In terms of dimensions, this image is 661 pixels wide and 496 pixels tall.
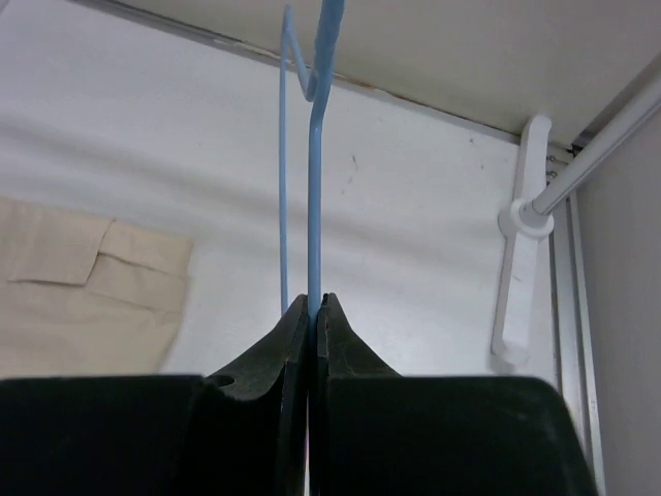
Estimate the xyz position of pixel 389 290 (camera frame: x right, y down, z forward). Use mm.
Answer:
(61, 42, 434)

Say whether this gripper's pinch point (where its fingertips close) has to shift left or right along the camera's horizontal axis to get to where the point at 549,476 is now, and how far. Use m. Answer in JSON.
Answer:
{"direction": "right", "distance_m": 0.021}

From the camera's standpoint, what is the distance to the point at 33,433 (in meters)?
0.031

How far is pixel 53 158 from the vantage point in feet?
1.402

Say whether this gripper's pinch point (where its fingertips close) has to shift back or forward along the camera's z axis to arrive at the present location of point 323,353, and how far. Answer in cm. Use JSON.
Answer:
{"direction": "back", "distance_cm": 5.9}

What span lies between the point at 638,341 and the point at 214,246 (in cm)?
46.2

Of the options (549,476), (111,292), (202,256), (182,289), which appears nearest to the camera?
(549,476)

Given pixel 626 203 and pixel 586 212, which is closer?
pixel 626 203

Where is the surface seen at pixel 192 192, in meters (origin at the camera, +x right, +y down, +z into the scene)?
(-0.152, -0.063, 0.442)

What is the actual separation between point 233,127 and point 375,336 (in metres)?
0.298

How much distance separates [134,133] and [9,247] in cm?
18.8

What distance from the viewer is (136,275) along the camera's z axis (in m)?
0.335

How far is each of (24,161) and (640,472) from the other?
0.689 m

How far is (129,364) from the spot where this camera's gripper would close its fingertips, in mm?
237

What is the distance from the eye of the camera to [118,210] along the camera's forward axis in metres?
0.416

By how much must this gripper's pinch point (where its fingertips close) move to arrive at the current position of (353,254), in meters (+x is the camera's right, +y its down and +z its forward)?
(0.028, -0.015, 0.297)

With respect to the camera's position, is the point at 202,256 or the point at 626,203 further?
the point at 626,203

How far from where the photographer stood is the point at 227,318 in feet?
1.273

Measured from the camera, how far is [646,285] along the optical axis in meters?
0.447

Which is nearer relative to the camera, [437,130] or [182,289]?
[182,289]

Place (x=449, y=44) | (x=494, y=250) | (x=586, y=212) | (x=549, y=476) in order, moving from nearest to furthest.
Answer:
(x=549, y=476)
(x=494, y=250)
(x=449, y=44)
(x=586, y=212)

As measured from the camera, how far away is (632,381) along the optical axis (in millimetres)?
424

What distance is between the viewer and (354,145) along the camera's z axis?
1.702ft

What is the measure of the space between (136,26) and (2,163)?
0.257 metres

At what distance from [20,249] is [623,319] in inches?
23.86

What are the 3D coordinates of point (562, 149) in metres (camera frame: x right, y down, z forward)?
(0.348, -0.154, 0.613)

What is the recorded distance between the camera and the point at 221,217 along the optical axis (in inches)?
17.14
